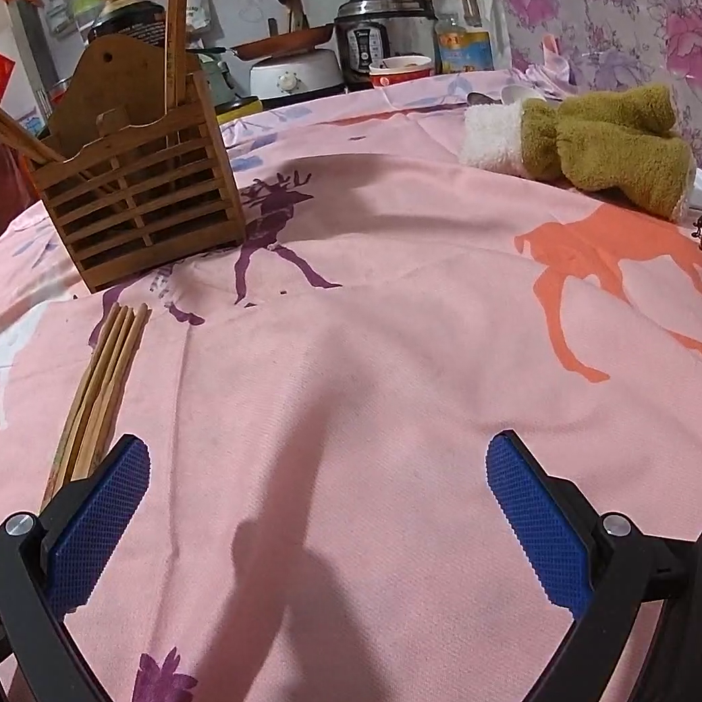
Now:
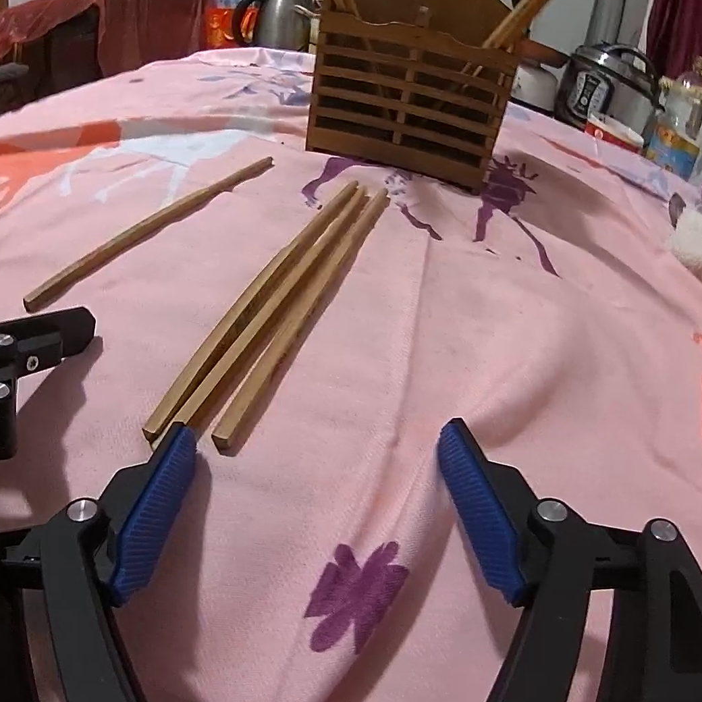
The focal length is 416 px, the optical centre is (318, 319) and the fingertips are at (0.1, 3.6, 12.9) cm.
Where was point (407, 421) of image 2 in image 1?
[181, 531]
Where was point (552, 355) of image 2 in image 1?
[299, 399]
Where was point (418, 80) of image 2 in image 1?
[133, 181]
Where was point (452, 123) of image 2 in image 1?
[184, 196]
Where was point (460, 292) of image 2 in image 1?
[220, 373]
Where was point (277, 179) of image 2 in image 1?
[71, 339]
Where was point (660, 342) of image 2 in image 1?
[467, 284]
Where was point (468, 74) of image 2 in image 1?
[173, 146]
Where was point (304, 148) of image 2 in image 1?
[90, 293]
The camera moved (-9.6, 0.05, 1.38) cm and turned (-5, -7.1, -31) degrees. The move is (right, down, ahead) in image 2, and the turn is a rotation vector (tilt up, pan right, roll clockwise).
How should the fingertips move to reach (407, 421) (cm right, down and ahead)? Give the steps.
Same point in image 1: (181, 531)
Lens distortion: too large to triangulate
Depth: about 13.5 cm
Right of the camera: about 3.0 cm
Down from the camera: about 3.5 cm
From the fingertips = (right, down, depth) - fingertips = (3.0, 3.5, 13.5) - (0.1, 3.6, 12.9) = (2.9, -0.1, 0.6) cm
Would closing now pinch that exact spot? maybe
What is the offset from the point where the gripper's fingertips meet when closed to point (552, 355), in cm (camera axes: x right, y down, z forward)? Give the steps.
Same point in image 1: (299, 399)
Lens distortion: too large to triangulate
Depth: about 16.1 cm
Right of the camera: about 10.2 cm
Down from the camera: about 1.6 cm
From the fingertips = (right, down, depth) - fingertips = (10.2, 1.6, 16.1) - (0.1, 3.6, 12.9) = (10.1, -2.0, 3.2) cm
Would closing now pinch that exact spot? no
